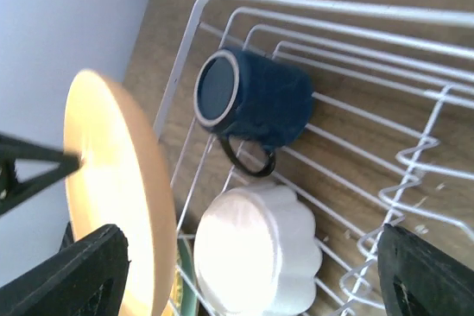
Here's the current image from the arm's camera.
To find the pale orange plate at (120,187) in a copy of this photo rotated 180 degrees, should you look on the left or right?
right
A vertical line starts at the photo's centre and slides sideways. To cross the pale orange plate at (120,187) before reaching a side edge, which way should it slide, left or right?
left
